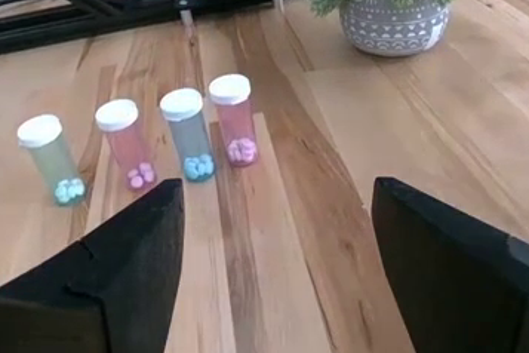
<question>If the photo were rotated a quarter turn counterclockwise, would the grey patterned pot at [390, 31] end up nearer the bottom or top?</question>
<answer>top</answer>
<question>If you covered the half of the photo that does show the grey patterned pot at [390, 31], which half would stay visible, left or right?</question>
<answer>left</answer>
